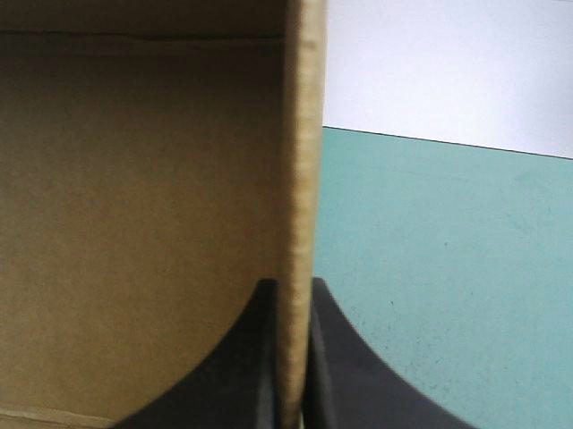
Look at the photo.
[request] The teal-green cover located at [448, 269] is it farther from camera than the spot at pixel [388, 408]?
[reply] Yes.
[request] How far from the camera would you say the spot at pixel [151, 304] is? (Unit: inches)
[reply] 7.3
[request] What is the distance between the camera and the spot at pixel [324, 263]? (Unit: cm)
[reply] 45.6
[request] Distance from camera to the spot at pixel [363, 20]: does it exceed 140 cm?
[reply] No.
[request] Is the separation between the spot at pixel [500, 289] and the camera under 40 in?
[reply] Yes.
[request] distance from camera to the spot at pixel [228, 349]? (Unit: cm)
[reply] 8.3
